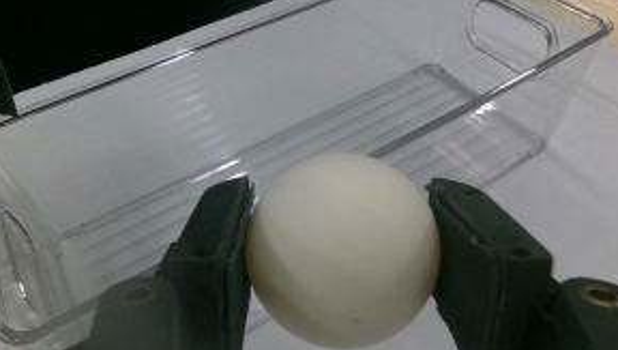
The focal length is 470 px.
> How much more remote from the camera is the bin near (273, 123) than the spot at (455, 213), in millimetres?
179 millimetres
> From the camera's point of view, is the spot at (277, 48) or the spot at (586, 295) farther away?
the spot at (277, 48)
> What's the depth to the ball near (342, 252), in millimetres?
84 millimetres
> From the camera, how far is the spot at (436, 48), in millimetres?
302 millimetres
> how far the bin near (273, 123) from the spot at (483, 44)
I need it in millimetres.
129 millimetres
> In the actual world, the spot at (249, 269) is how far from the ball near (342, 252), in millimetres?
19 millimetres
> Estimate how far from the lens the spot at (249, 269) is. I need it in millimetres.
90 millimetres
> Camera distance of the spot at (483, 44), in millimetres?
272 millimetres
